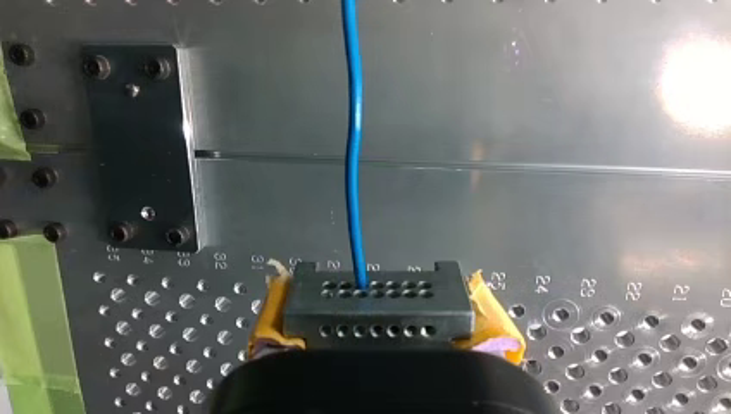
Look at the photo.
1. So how far is the surface at <640, 204> from the surface at <623, 21>, in inches? Answer in JSON.
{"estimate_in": 3.0}
2. Does the gap between the lens and the surface at <638, 335> exceed 22 in? Answer in JSON.
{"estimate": false}
3. The surface at <680, 228> to the surface at <702, 78>, how far, in inches? Answer in JSON.
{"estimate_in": 2.5}
4. The surface at <640, 204>: less than 20 in from camera? Answer in JSON.
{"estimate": true}
5. please estimate depth for the surface at <702, 78>
[inches] Answer in JSON.
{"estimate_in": 8.1}
6. How far away from the viewer does the surface at <623, 21> sit, in inches? Answer in JSON.
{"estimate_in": 8.0}
7. Camera distance of the surface at <680, 228>, in inches? Answer in JSON.
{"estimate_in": 8.9}
8. Let me know the depth of the surface at <231, 31>. [inches] Answer in JSON.
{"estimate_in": 9.1}
